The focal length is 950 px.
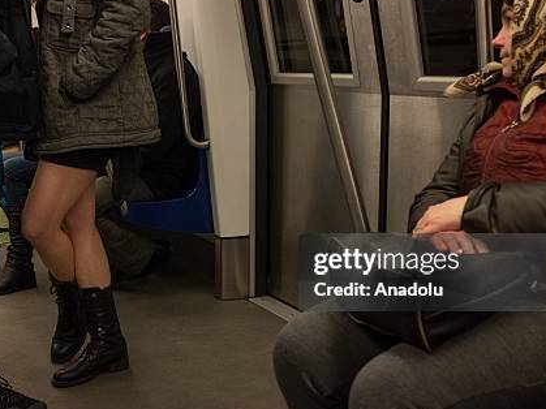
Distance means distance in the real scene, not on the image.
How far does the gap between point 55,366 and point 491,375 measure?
5.87 feet

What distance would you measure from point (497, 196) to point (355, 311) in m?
0.33

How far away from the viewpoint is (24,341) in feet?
10.3

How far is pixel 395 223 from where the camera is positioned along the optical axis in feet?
9.79

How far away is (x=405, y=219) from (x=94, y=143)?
1.02 meters

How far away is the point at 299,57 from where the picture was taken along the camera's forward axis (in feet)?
11.3

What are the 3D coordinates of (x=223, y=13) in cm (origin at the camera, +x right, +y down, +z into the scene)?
(-18, -71, 351)

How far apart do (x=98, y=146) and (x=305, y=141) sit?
1.12 metres

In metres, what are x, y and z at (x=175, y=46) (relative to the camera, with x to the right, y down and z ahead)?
(-0.37, -0.59, 3.51)

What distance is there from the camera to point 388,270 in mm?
1400

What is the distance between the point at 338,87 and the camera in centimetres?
317

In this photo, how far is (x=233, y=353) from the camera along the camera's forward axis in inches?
120

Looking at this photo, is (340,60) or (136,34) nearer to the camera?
(136,34)

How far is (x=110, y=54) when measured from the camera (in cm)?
241

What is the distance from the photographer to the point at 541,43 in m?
1.55

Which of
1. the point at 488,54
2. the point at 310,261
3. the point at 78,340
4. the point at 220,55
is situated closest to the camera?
the point at 310,261

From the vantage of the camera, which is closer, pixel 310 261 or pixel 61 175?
pixel 310 261

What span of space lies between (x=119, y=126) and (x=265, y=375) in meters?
0.88

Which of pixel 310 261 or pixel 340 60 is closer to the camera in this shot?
pixel 310 261

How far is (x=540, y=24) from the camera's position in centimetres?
154

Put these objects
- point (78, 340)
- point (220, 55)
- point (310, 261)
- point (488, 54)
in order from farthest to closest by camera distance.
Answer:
point (220, 55) > point (78, 340) > point (488, 54) > point (310, 261)

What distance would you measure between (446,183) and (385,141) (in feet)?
3.81

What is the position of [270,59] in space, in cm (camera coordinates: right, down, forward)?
(-1, -55, 356)
